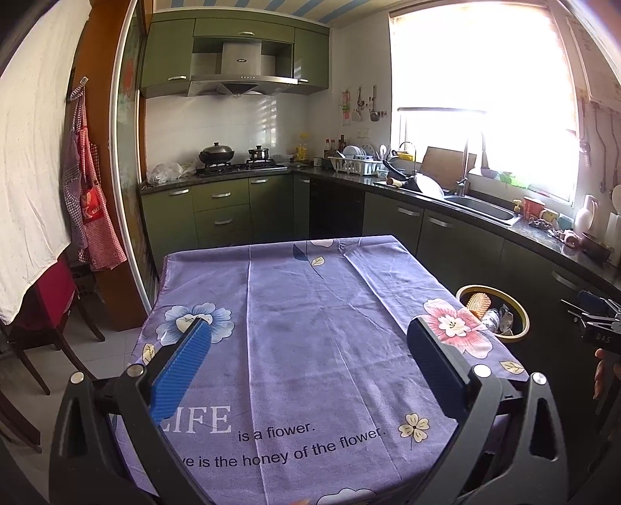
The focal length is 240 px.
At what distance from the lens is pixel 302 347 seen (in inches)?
13.54

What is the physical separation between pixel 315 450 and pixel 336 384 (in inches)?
3.92

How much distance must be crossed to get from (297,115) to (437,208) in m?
2.08

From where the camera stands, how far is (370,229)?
1375 millimetres

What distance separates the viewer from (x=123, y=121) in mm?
987

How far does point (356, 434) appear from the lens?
212mm

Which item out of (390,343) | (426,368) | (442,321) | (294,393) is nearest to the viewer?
(426,368)

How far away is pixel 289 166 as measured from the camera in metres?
2.14

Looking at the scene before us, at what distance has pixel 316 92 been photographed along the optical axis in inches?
86.17

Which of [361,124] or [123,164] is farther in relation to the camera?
[361,124]

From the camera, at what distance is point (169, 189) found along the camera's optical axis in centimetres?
154.6

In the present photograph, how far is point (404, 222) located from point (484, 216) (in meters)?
0.43

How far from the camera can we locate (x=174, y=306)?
0.41 m

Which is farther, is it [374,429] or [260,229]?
[260,229]

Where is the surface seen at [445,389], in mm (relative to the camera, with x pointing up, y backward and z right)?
(-50, -67, 51)

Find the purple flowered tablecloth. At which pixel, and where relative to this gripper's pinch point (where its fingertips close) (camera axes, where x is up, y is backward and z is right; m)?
[311,330], offset (-0.089, -0.246, 0.004)

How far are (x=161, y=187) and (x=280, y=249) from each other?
1439 mm

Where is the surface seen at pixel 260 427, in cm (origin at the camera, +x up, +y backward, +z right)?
(-19.9, -21.9, -5.5)
